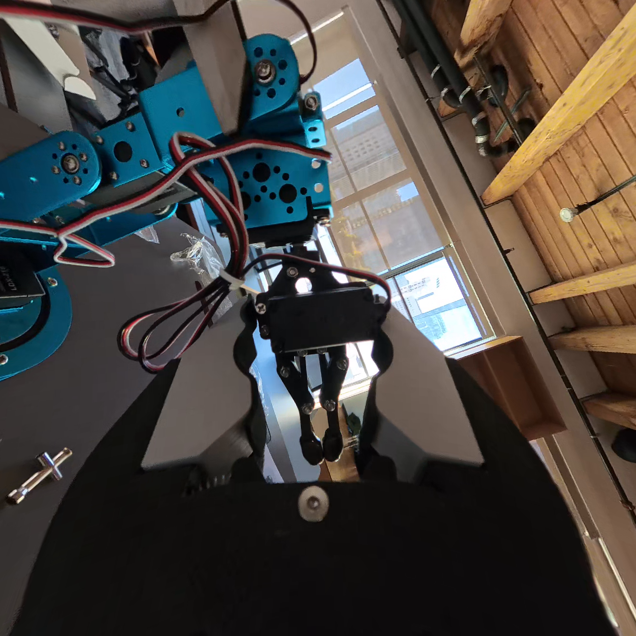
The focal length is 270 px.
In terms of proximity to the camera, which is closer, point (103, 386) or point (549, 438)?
point (103, 386)

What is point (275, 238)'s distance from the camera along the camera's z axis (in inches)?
4.98

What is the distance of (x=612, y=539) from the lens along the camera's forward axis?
2.67m

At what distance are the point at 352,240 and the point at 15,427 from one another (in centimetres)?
374.1

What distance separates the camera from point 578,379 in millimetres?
2822

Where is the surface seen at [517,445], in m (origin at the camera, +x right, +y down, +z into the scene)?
(0.048, 0.031, 0.064)

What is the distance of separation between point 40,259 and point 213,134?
15.7cm

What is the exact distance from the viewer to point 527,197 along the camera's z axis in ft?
9.26

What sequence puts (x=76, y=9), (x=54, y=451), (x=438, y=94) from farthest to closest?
(x=438, y=94) → (x=54, y=451) → (x=76, y=9)

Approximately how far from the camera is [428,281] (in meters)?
3.47

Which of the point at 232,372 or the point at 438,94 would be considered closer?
the point at 232,372

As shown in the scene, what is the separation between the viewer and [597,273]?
209.0 cm

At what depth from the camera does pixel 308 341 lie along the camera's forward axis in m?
0.11

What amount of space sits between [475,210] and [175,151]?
3.77 metres

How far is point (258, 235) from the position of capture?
126mm

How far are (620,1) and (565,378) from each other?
8.657 ft

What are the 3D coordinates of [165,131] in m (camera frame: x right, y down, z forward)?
(-0.060, -0.073, 0.105)

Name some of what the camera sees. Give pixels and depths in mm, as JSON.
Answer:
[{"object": "cross-shaped metal wrench", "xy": [46, 471], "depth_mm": 214}]
